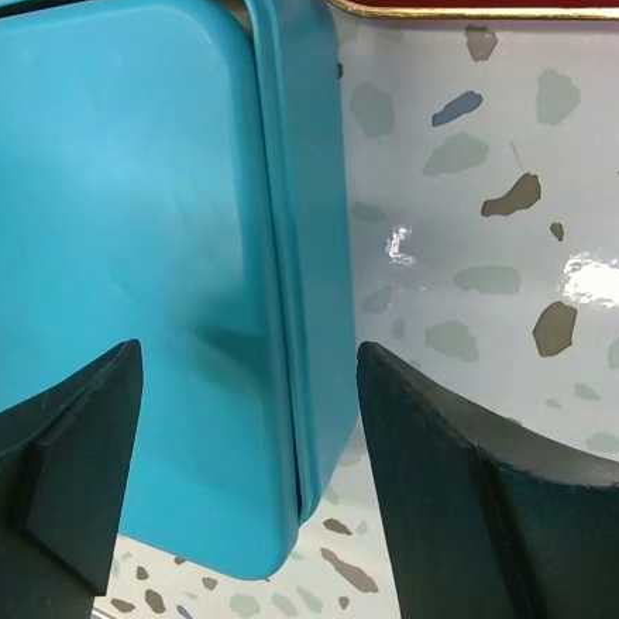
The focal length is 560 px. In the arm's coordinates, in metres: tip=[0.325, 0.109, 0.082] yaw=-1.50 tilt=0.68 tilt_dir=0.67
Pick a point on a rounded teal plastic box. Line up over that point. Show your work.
Rounded teal plastic box: pixel (71, 168)
Where the gripper would land: (254, 350)
Offset right in the image ≈ -0.057 m
Offset up in the image ≈ 0.047 m
Image right, in the arm's axes = (cos(yaw), sin(yaw)) = (cos(-1.50), sin(-1.50)) = (0.071, -0.997)
Image up, in the arm's axes = (-sin(yaw), cos(yaw)) = (0.997, 0.071)
Move = offset right × image right + offset up × image up = -0.057 × (0.071, -0.997) + 0.047 × (0.997, 0.071) = (0.043, 0.060) m
Goal = tip + move = (0.325, 0.109) + (0.043, 0.060) = (0.368, 0.169) m
Distance to move = √(0.043² + 0.060²) = 0.074 m
Lined up to begin with (within 0.02 m)? 0.074 ≥ 0.02, so no
